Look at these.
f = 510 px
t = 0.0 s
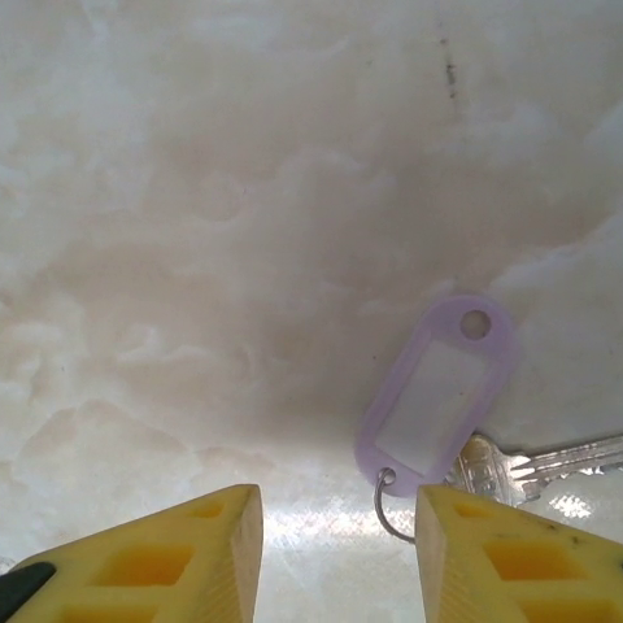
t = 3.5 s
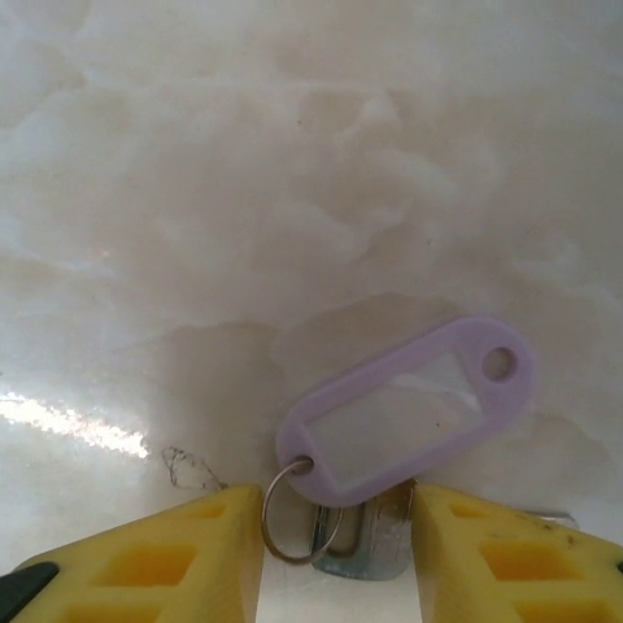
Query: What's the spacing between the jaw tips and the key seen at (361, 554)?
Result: ~0.5 inches.
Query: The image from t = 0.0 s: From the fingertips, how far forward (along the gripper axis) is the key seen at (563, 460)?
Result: ~0.8 inches.
